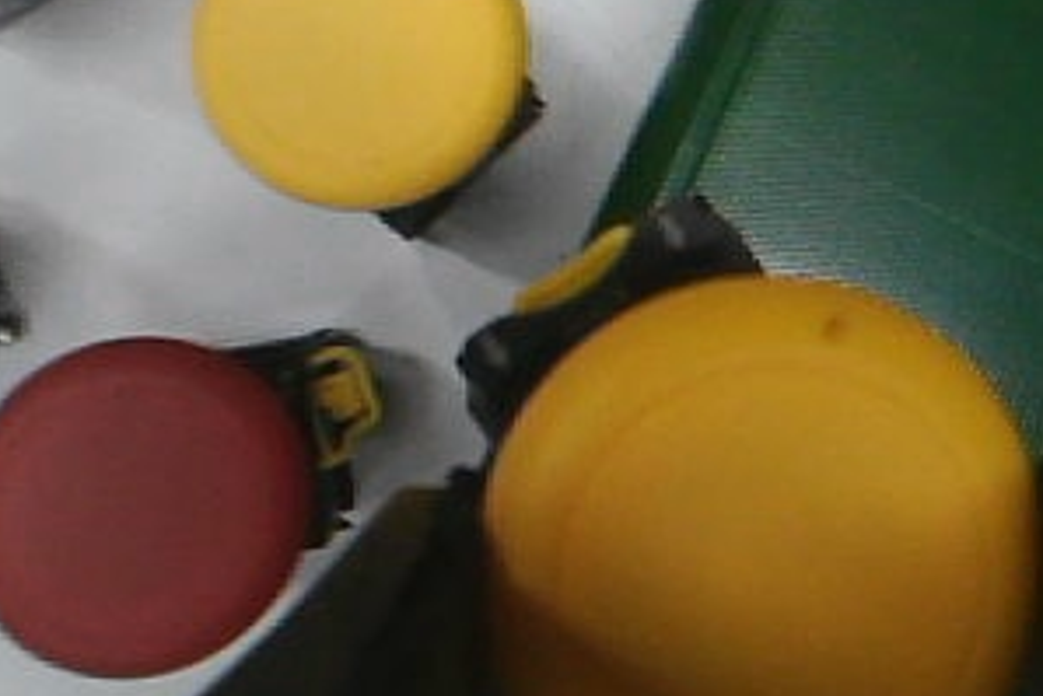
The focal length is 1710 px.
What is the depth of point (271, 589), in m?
0.197
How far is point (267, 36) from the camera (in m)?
0.197
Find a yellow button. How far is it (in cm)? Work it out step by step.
Location: (764, 515)
Endpoints: (494, 588), (1035, 546)
Apparent span = sqrt((1035 - 494)^2 + (588 - 546)^2) = 543 px
Physical span ≈ 3.8 cm
Depth = focal length * physical span / apparent span = 1710 * 3.8 / 543 = 12.0 cm
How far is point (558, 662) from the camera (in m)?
0.115
